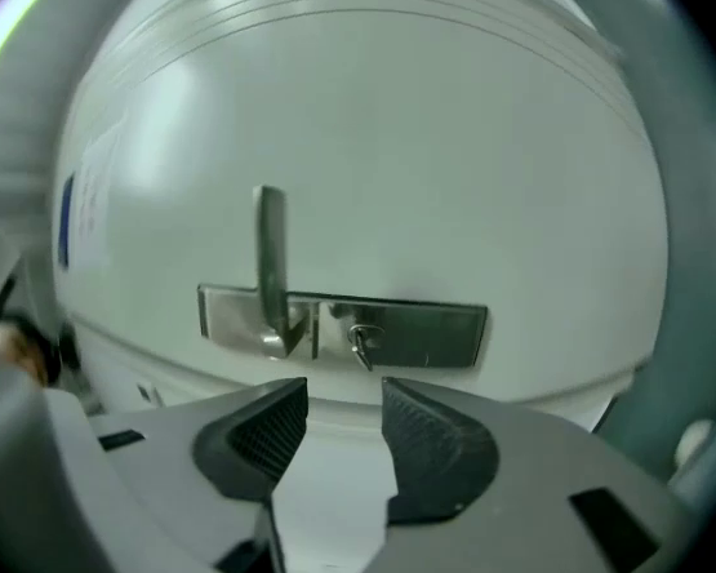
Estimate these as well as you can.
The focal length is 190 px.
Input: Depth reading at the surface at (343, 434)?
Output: about 287 mm
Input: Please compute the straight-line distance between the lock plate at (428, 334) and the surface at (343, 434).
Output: about 237 mm
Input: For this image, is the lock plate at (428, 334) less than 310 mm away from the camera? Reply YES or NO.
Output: YES
